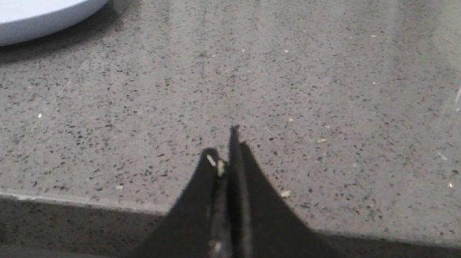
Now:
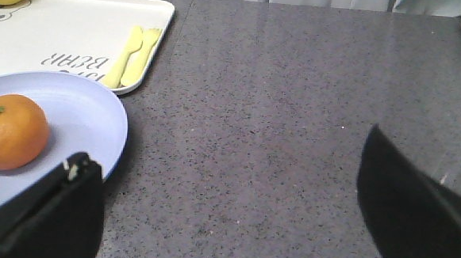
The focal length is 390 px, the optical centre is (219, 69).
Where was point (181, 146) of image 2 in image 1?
[179, 5]
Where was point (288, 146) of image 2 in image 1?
[296, 8]
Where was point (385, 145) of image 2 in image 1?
on the gripper
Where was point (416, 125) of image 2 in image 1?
[432, 1]
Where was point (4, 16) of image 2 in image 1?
out of view
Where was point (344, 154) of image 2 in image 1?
[357, 15]
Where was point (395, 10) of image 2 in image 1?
out of view
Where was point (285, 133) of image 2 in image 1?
[292, 1]
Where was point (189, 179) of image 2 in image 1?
[188, 24]
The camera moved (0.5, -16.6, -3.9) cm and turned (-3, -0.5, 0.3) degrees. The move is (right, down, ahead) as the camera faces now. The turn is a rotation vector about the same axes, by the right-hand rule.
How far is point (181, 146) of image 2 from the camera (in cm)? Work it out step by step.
In image 1: (179, 5)
Lens distortion: small
Corrected for the turn = (179, 5) rotated by (3, 0.5, -0.3) degrees = (182, -16)
Parallax in y = -16 - 146 = -162 px
Pixels from centre = -16 - 69 = -85 px
Depth = (focal length × move down - pixels from centre × move ahead) / parallax = (390 × (-16.6) - (-85) × (-3.9)) / (-162) = (-6474 - 331.5) / (-162) = -6805.5 / (-162) = 42.0 cm
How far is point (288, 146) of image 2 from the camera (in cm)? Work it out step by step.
In image 1: (296, 8)
Lens distortion: small
Corrected for the turn = (296, 8) rotated by (3, 0.5, -0.3) degrees = (300, -14)
Parallax in y = -14 - 146 = -160 px
Pixels from centre = -14 - 69 = -83 px
Depth = (focal length × move down - pixels from centre × move ahead) / parallax = (390 × (-16.6) - (-83) × (-3.9)) / (-160) = (-6474 - 323.7) / (-160) = -6797.7 / (-160) = 42.5 cm
